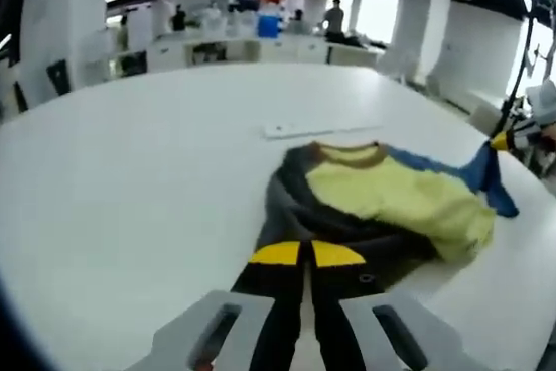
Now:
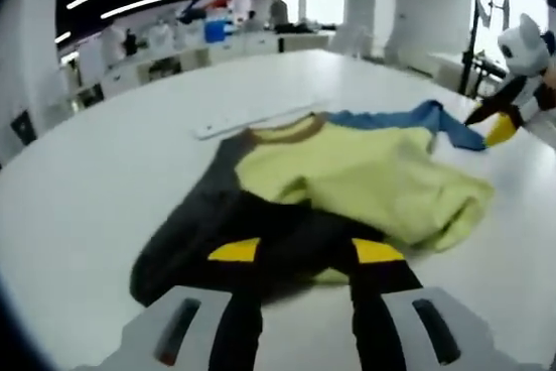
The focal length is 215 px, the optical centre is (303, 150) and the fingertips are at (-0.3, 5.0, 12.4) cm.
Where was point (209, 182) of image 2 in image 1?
[280, 188]
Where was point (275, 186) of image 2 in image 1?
[343, 204]
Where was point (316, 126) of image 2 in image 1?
[379, 157]
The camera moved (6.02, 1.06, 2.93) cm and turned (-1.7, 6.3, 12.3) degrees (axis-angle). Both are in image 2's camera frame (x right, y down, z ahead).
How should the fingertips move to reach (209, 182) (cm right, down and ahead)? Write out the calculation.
Same point in image 1: (280, 188)
Lens distortion: too large to triangulate
Estimated depth ~ 21.1 cm
Right of the camera ~ -10.1 cm
Down from the camera ~ 3.4 cm
From the fingertips = (right, down, depth) - fingertips = (-10.1, 3.4, 21.1) - (-0.3, 5.0, 12.4) = (-9.8, -1.6, 8.7) cm
Would closing now pinch that exact spot? no
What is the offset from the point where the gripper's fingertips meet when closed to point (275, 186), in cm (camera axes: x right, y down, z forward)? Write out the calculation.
Same point in image 1: (343, 204)
Lens distortion: small
Without the rotation = (343, 204) rotated by (1.7, -6.3, -12.3) degrees = (329, 189)
Disparity in x = 329 - 275 = 54 px
Pixels from centre = 329 - 303 = 26 px
Depth = (focal length * move right - pixels from centre * move ahead) / disparity = (215 * 6.02 - 26 * 2.93) / 54 = (1294.3 - 76.18) / 54 = 1218.12 / 54 = 22.6 cm
Right of the camera = (x - centre x) * depth / focal length = (275 - 303) * 22.6 / 215 = -2.9 cm
Down from the camera = (y - centre y) * depth / focal length = (186 - 150) * 22.6 / 215 = 3.8 cm
From the fingertips = (right, down, depth) - fingertips = (-2.9, 3.8, 22.6) - (-0.3, 5.0, 12.4) = (-2.6, -1.2, 10.2) cm
Would closing now pinch that exact spot? no
